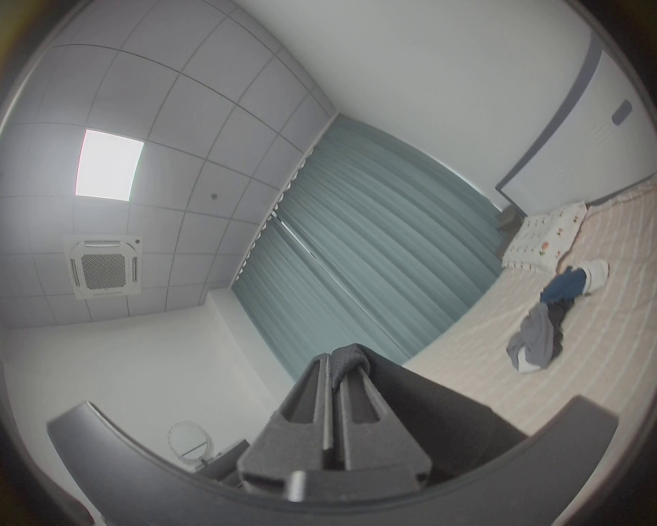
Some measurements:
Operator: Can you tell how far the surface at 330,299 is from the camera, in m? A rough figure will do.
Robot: 2.07 m.
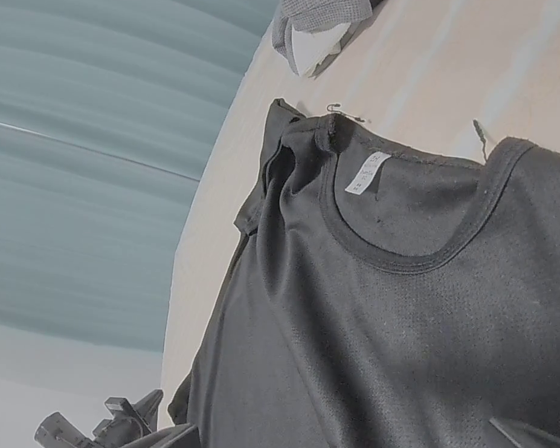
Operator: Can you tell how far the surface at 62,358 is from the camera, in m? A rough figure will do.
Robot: 2.08 m.
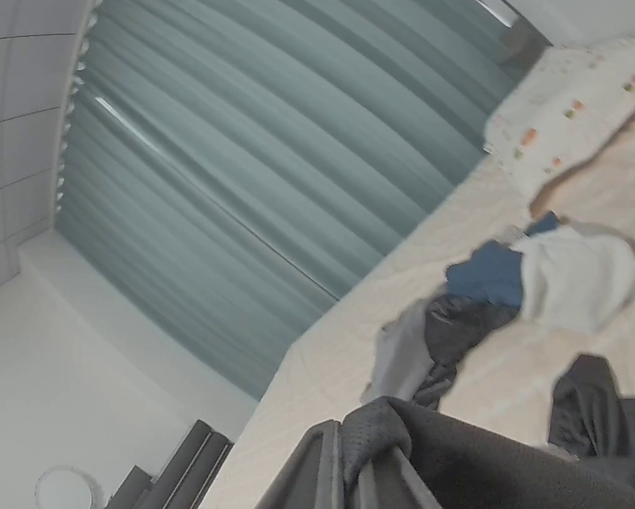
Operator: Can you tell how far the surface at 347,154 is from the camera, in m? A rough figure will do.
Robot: 1.59 m.
